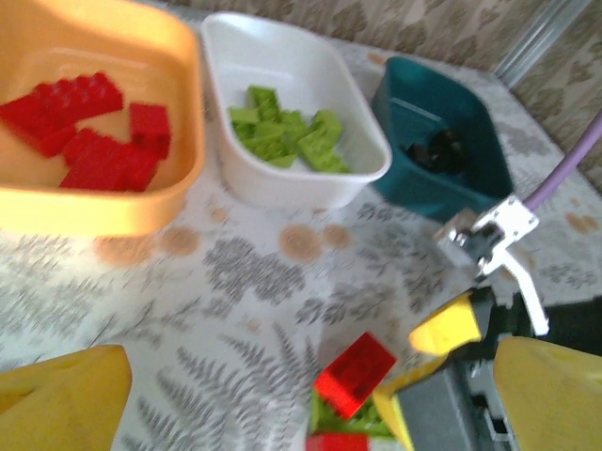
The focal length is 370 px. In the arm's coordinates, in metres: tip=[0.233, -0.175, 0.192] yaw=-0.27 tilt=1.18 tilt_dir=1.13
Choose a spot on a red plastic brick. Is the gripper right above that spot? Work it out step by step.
Red plastic brick: at (350, 380)
Spot straight below the gripper: below the picture
Offset right in the picture ≈ 0.085 m
Offset up in the picture ≈ 0.043 m
Picture right, in the arm's axes = (cos(yaw), sin(yaw)) = (cos(-0.27), sin(-0.27)) = (0.964, -0.267)
Picture up, in the arm's axes = (-sin(yaw), cos(yaw)) = (0.267, 0.964)
Move = offset right × picture right + offset up × picture up = 0.085 × (0.964, -0.267) + 0.043 × (0.267, 0.964) = (0.093, 0.019) m
Goal = tip + move = (0.233, -0.175) + (0.093, 0.019) = (0.326, -0.156) m
Distance to move = √(0.093² + 0.019²) = 0.095 m
Lined up (within 0.02 m)? 0.095 ≥ 0.02, so no
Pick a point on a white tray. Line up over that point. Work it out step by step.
White tray: at (249, 51)
Spot straight below the gripper: below the picture
Offset right in the picture ≈ -0.021 m
Offset up in the picture ≈ 0.414 m
Picture right, in the arm's axes = (cos(yaw), sin(yaw)) = (cos(-0.27), sin(-0.27)) = (0.964, -0.267)
Picture up, in the arm's axes = (-sin(yaw), cos(yaw)) = (0.267, 0.964)
Move = offset right × picture right + offset up × picture up = -0.021 × (0.964, -0.267) + 0.414 × (0.267, 0.964) = (0.090, 0.405) m
Goal = tip + move = (0.233, -0.175) + (0.090, 0.405) = (0.323, 0.230) m
Distance to move = √(0.090² + 0.405²) = 0.415 m
Lined up to begin with (within 0.02 m)? 0.415 ≥ 0.02, so no
